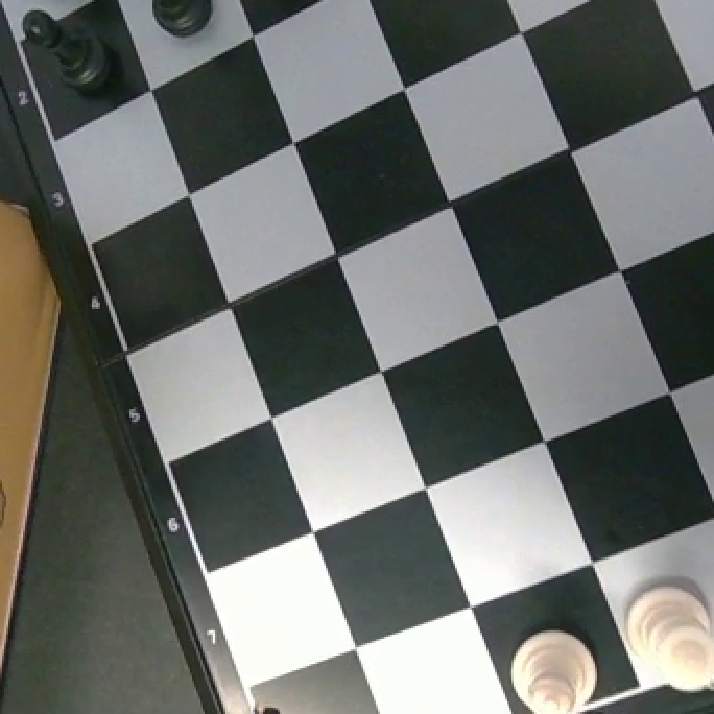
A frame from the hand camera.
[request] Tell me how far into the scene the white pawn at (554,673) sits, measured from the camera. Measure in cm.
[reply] The white pawn at (554,673) sits about 18.4 centimeters away.
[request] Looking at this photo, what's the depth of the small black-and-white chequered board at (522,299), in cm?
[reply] Around 20.1 centimeters.
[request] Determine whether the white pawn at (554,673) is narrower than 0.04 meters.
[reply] yes
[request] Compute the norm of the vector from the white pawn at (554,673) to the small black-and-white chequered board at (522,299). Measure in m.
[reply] Roughly 0.089 meters in a straight line.
